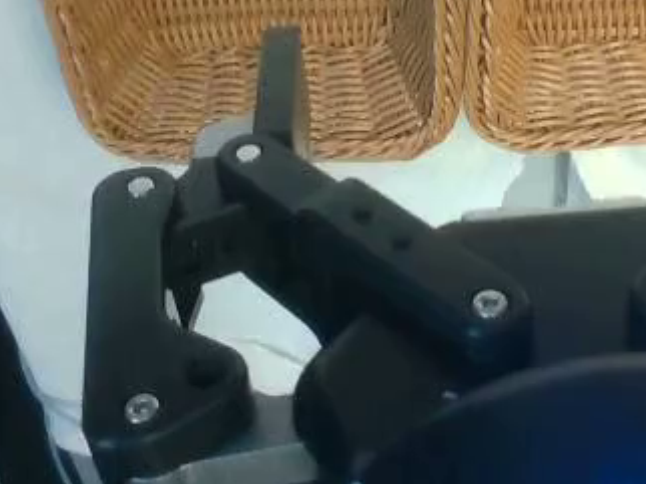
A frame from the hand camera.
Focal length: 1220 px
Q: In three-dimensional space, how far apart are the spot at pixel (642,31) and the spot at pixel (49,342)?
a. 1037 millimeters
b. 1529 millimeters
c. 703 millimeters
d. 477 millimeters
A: d
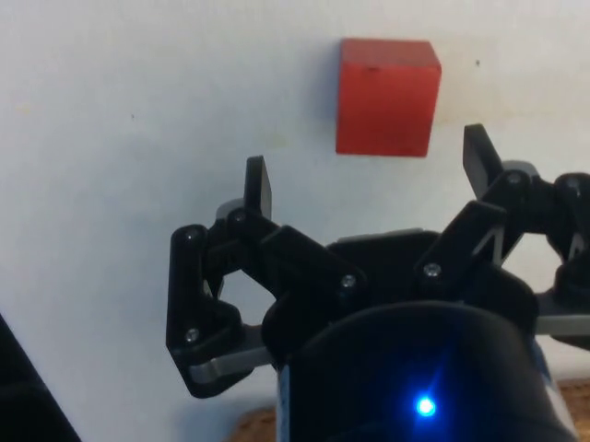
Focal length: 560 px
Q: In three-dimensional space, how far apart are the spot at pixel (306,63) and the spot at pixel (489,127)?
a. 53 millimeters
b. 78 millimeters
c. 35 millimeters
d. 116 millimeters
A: d
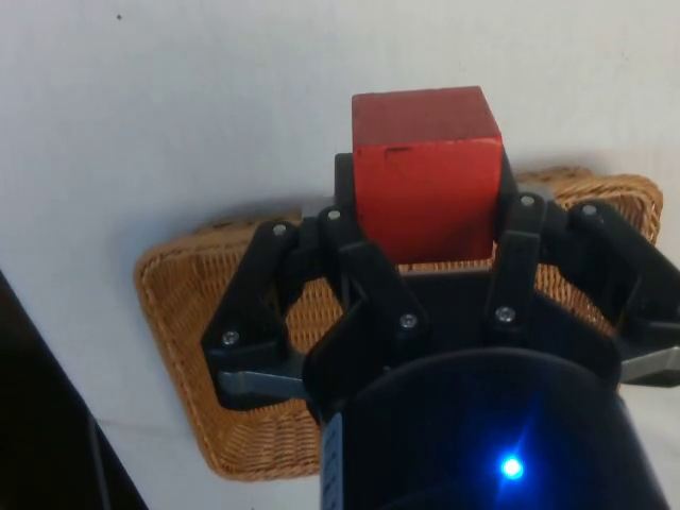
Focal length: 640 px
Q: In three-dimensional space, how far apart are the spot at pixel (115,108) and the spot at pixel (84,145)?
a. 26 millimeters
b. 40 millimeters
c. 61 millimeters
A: b
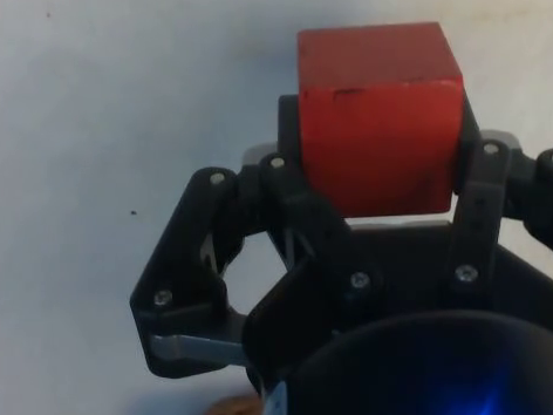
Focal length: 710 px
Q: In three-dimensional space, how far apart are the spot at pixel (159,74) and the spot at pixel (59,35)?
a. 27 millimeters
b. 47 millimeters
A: b
